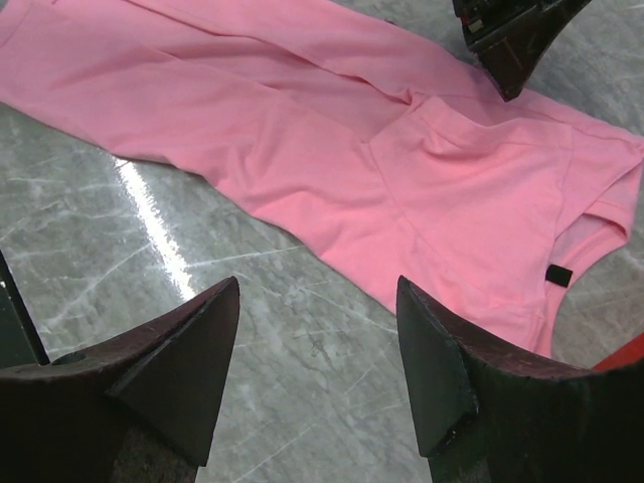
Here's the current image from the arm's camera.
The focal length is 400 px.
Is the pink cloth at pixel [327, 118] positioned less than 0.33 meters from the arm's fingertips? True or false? true
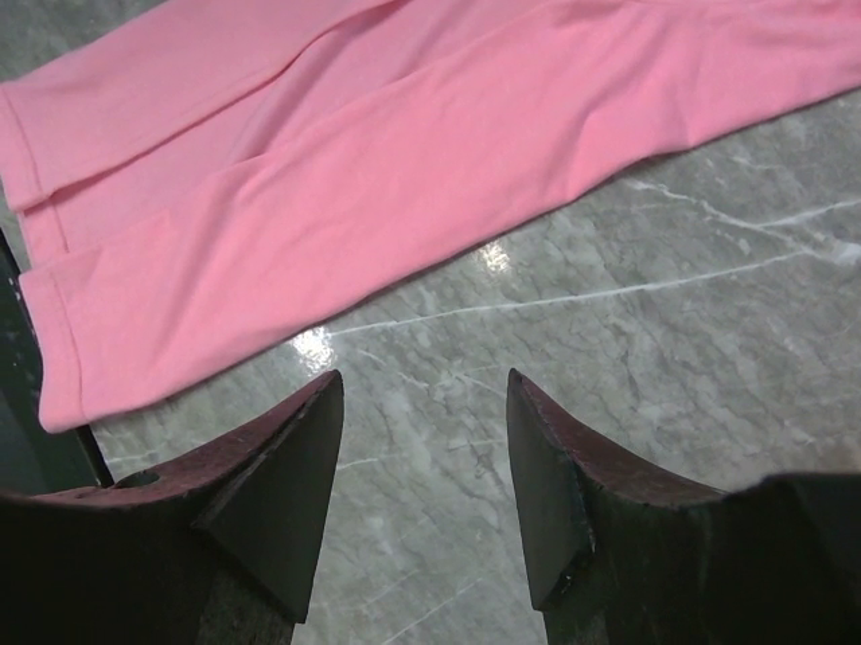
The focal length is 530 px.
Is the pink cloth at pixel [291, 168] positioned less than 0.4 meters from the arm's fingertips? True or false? true
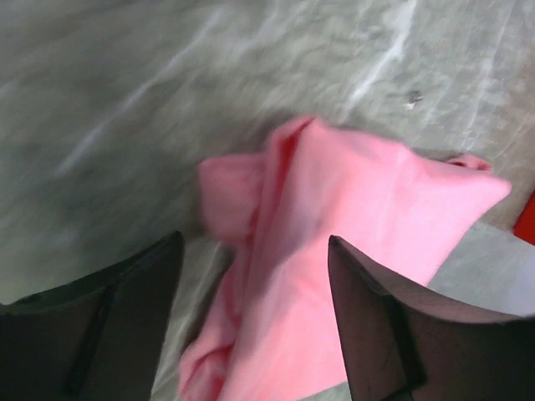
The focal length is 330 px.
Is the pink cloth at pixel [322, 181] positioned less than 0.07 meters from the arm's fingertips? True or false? true
